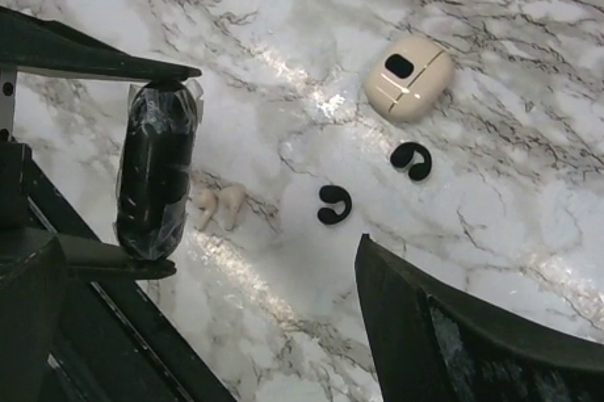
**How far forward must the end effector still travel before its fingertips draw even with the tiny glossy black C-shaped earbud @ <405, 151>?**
~15.1 cm.

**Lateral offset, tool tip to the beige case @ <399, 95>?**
Right: 11.5 cm.

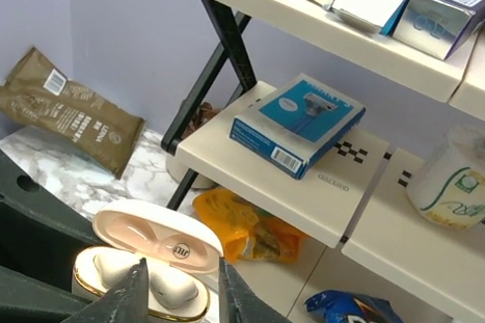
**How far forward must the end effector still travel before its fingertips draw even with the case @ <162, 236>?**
~1.7 cm.

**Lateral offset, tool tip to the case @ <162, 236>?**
Left: 0.8 cm.

